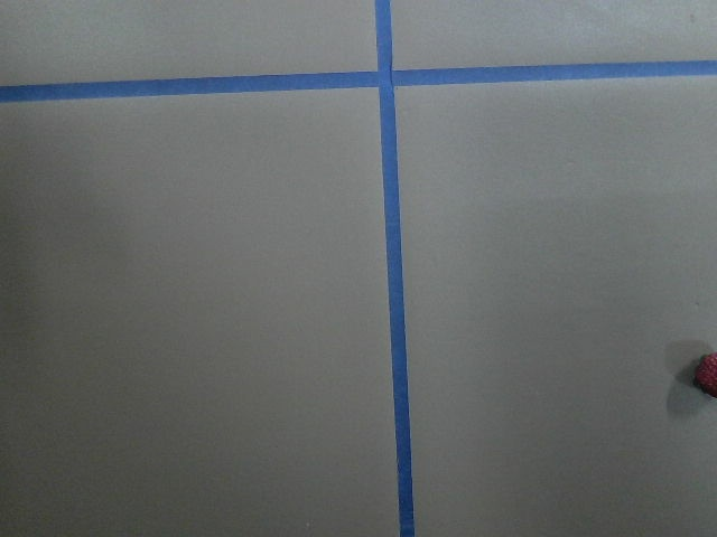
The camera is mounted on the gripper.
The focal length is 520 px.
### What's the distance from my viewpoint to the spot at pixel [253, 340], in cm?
It's about 34.2 centimeters away.

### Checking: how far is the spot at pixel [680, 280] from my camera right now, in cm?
I'd say 35.2 centimeters.

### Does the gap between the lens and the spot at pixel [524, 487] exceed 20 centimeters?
Yes.

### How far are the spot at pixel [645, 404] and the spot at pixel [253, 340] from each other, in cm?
Looks like 27.1 centimeters.

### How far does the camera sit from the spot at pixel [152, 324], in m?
About 0.339 meters from the camera.

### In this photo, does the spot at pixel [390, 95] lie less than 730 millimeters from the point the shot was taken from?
Yes.

